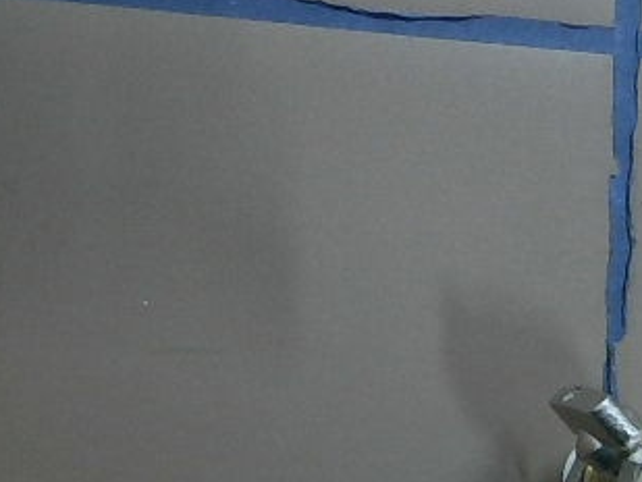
**Question:** i need the depth for the spot at pixel (156, 316)
A rough figure will do.
**Answer:** around 31 cm

**Question:** I'm wondering how far the spot at pixel (566, 138) is from the spot at pixel (628, 86). A rough figure will do.
**Answer:** around 3 cm

**Question:** I'd like to know the distance between the spot at pixel (75, 13) and the spot at pixel (472, 300). A rough figure will do.
**Answer:** around 16 cm

**Question:** Give me the range from the camera to the spot at pixel (472, 300). A rough figure will do.
**Answer:** around 32 cm

**Question:** Has the spot at pixel (19, 219) got more than 74 cm of space between it and the camera? Reply YES or NO.
**Answer:** NO

**Question:** Estimate depth: the spot at pixel (75, 13). A rough figure will do.
**Answer:** around 32 cm

**Question:** Give an estimate of the distance between the spot at pixel (19, 219) and the spot at pixel (289, 269). A rough figure will do.
**Answer:** around 8 cm

**Question:** Compute the depth of the spot at pixel (289, 269) in camera coordinates. A rough figure will do.
**Answer:** around 32 cm

